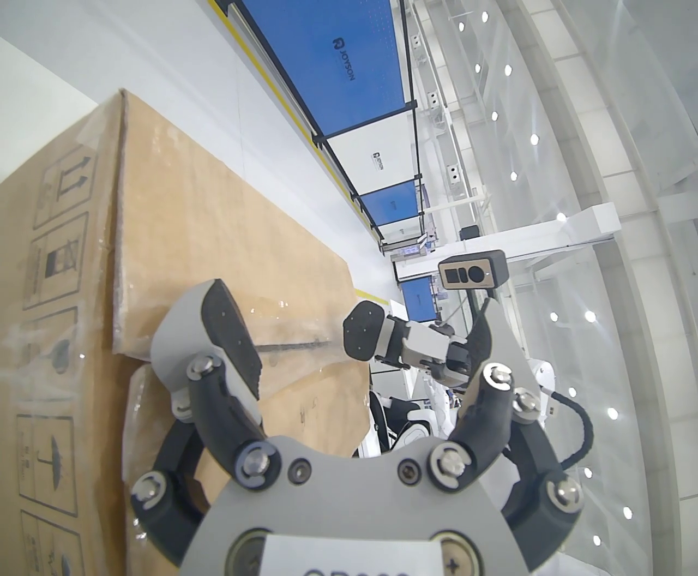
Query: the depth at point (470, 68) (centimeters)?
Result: It's roughly 775 centimeters from the lens.
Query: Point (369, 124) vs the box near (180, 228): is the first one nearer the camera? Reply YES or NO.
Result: NO.
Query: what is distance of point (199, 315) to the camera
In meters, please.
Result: The camera is 0.08 meters from point (199, 315).
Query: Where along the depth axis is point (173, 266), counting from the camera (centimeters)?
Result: I'd say 11 centimeters.
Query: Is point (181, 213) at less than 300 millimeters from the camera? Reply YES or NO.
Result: YES.
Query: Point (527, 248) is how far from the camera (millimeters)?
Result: 6472 millimeters or so.
